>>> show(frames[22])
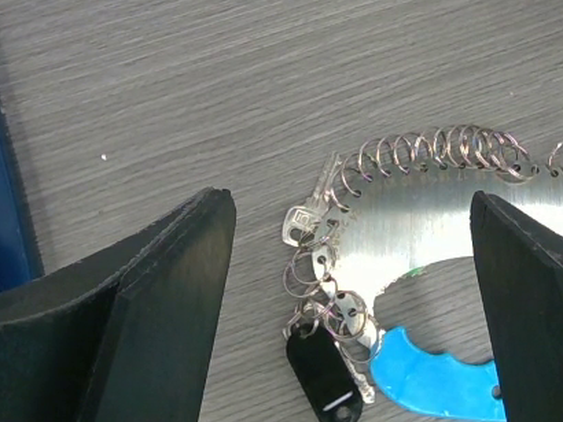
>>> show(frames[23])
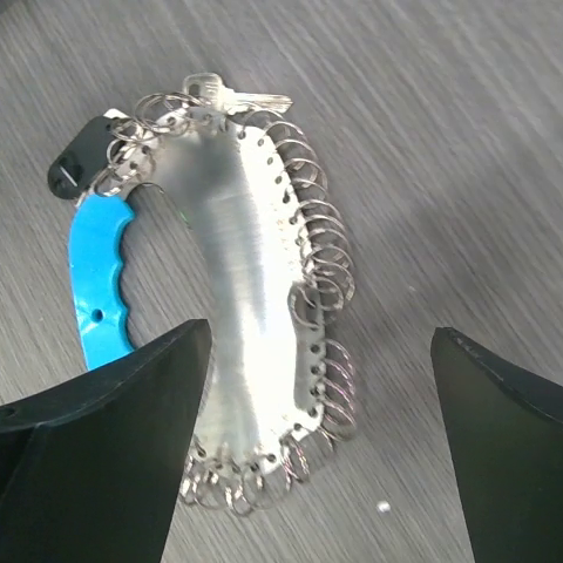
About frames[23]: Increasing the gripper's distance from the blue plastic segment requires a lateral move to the right.
